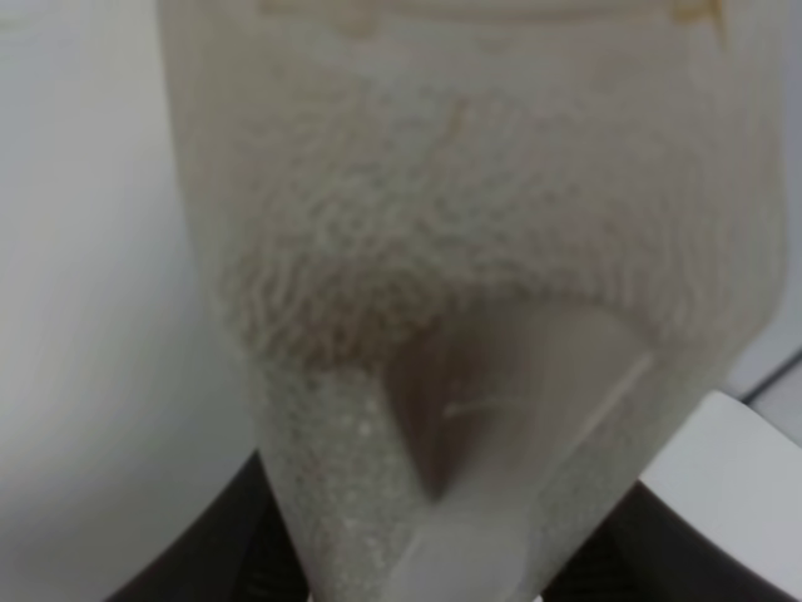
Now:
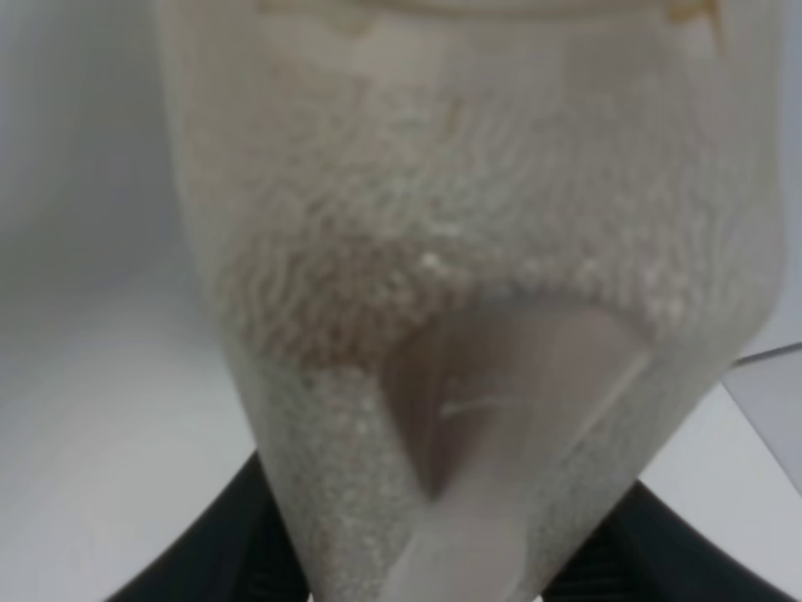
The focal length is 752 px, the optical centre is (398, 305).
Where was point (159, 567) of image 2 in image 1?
on the gripper
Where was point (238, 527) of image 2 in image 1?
on the gripper
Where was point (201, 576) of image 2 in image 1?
on the gripper
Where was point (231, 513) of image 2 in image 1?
on the gripper
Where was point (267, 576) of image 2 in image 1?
on the gripper
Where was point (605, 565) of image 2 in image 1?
on the gripper
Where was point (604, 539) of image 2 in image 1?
on the gripper
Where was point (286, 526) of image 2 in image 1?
on the gripper
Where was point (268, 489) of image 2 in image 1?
on the gripper
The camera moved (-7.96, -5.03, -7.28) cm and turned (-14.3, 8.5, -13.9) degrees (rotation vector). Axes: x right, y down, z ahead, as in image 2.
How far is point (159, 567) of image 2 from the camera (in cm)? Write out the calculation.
Same point in image 1: it moves with the camera, so can't triangulate
Depth by eye ≈ 7.9 cm
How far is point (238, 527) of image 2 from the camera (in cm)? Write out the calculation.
Same point in image 1: it moves with the camera, so can't triangulate
Depth by eye ≈ 8.6 cm
